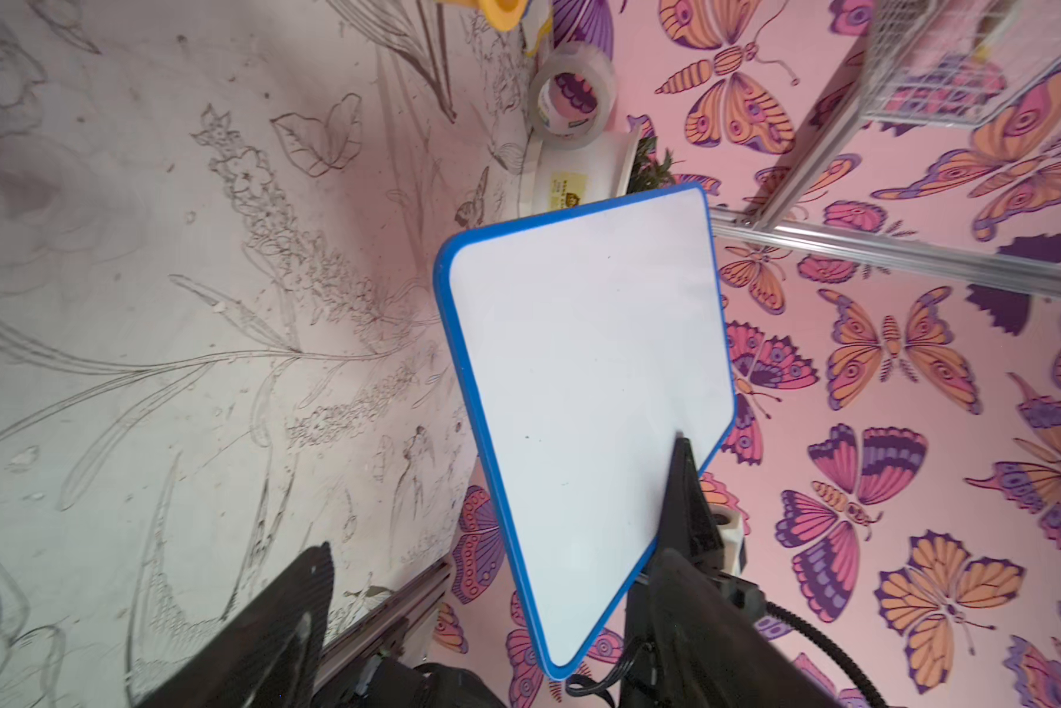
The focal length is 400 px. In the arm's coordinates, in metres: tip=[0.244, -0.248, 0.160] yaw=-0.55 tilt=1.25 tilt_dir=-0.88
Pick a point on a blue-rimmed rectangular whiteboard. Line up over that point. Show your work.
Blue-rimmed rectangular whiteboard: at (578, 296)
Going straight down, the gripper lands at: (66, 399)
Error right in the picture ≈ 0.145 m
Error up in the picture ≈ -0.031 m (measured in the arm's xy plane; from this camera angle, the point appears above the landing spot)
Picture right, in the arm's axes = (cos(yaw), sin(yaw)) = (cos(-0.55), sin(-0.55)) = (0.853, -0.523)
Picture up, in the arm's axes = (-sin(yaw), cos(yaw)) = (0.523, 0.853)
Move = error right * picture right + error up * picture up = 0.145 * (0.853, -0.523) + (-0.031) * (0.523, 0.853) = (0.107, -0.102) m
New position = tip + move = (0.244, -0.248) + (0.107, -0.102) = (0.351, -0.350) m
Length of the move = sqrt(0.107^2 + (-0.102)^2) = 0.148 m
Lined up before moving (within 0.02 m)? 0.148 >= 0.02, so no
